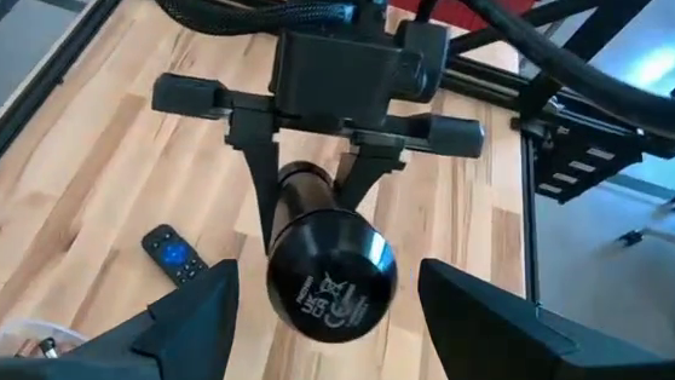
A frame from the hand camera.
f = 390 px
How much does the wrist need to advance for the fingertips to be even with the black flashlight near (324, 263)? 1.2 centimeters
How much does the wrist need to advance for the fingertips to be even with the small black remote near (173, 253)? 31.8 centimeters
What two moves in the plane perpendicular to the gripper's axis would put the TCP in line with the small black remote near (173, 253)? 15.6 centimeters left and 14.8 centimeters down
